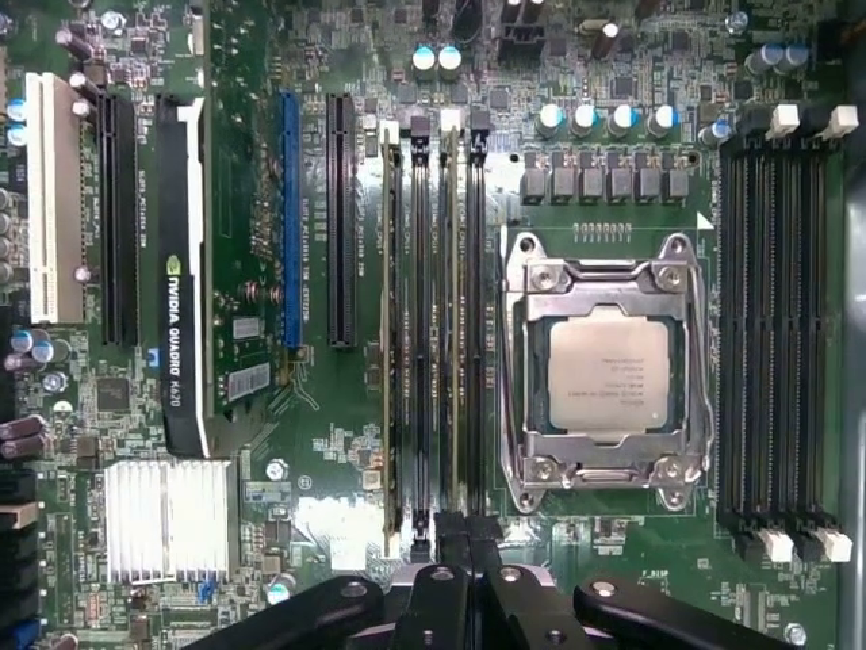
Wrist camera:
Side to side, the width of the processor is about 1.7 inches.
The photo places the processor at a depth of 7.6 inches.
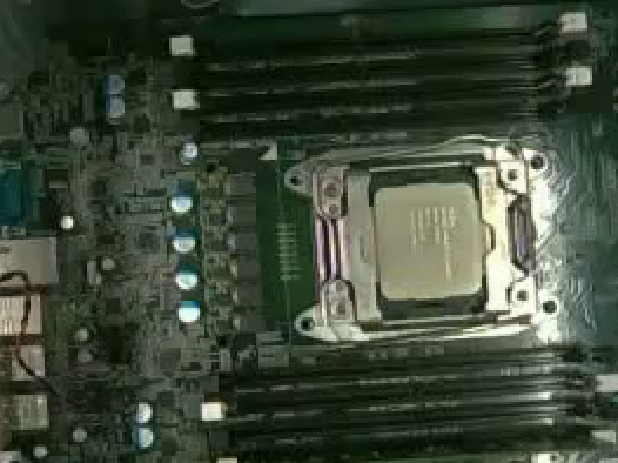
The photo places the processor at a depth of 13.9 inches.
